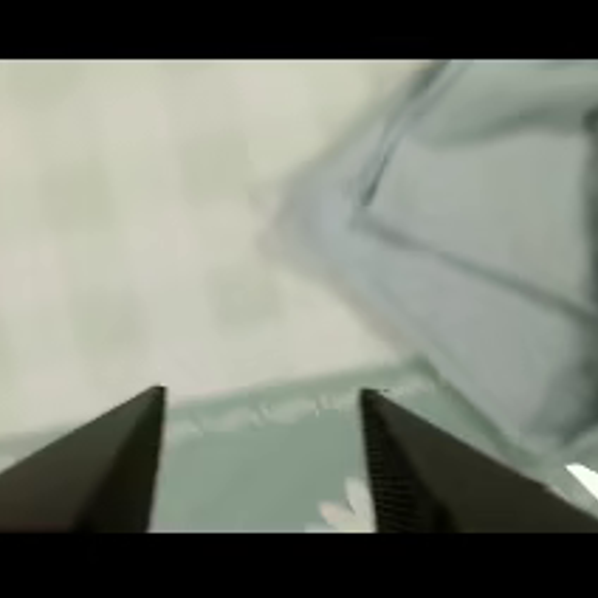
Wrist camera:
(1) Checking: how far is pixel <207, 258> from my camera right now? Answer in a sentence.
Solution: From the viewpoint of this photo, pixel <207, 258> is 0.381 m away.
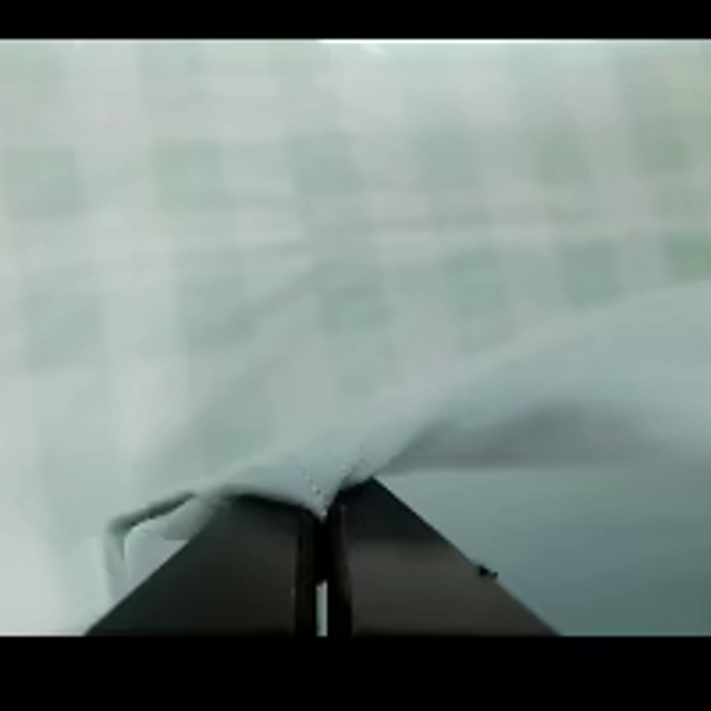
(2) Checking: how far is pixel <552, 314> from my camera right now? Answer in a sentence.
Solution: From the viewpoint of this photo, pixel <552, 314> is 0.511 m away.
